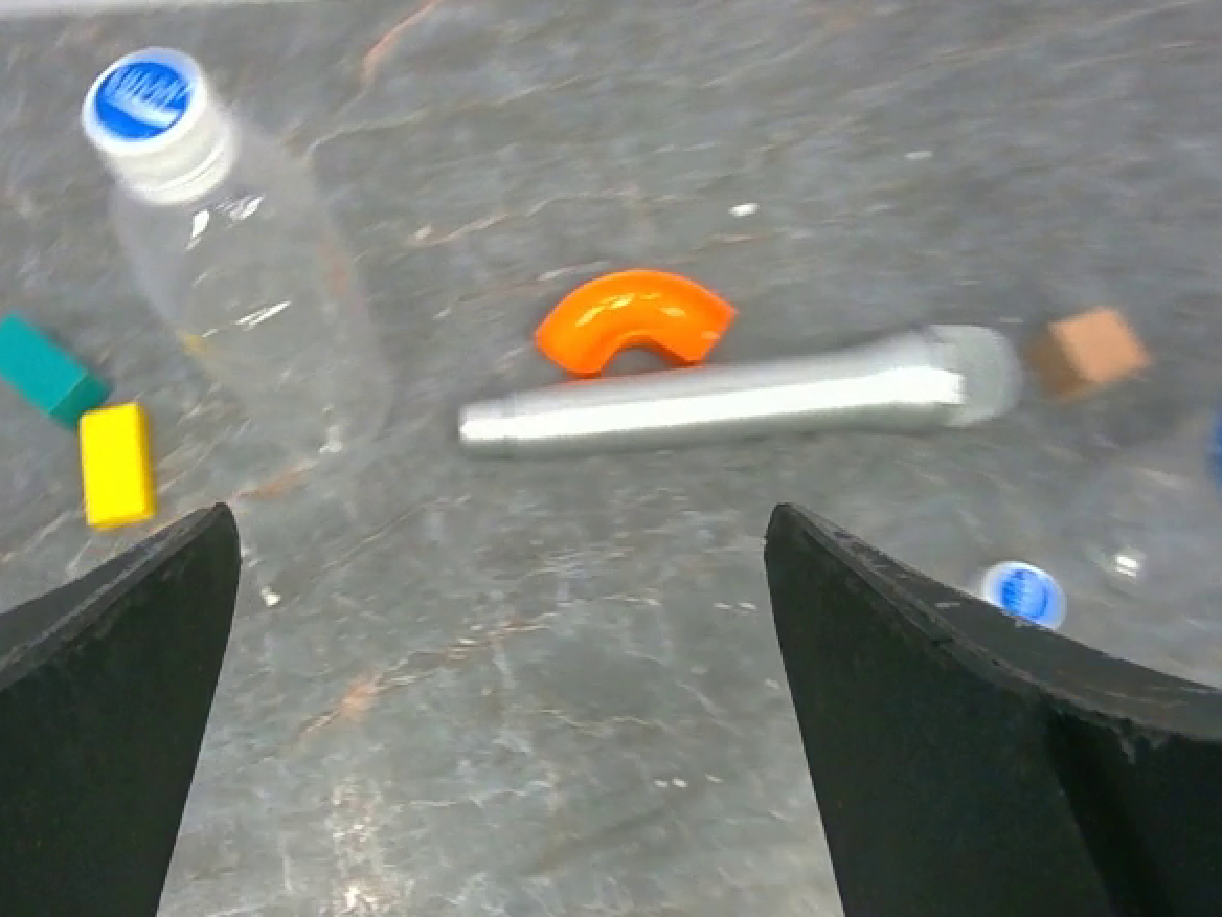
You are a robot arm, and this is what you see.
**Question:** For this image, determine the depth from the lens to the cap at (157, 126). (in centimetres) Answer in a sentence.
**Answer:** Seen from the camera, the cap at (157, 126) lies at a depth of 21.0 cm.

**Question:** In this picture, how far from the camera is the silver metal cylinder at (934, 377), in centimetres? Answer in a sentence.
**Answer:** Seen from the camera, the silver metal cylinder at (934, 377) lies at a depth of 37.1 cm.

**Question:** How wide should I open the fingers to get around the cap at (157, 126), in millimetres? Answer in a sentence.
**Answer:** To grasp the cap at (157, 126), the gripper must open about 29 mm.

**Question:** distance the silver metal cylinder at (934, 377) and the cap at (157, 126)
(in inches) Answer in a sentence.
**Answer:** The 3D distance between the silver metal cylinder at (934, 377) and the cap at (157, 126) comes to 12.1 in.

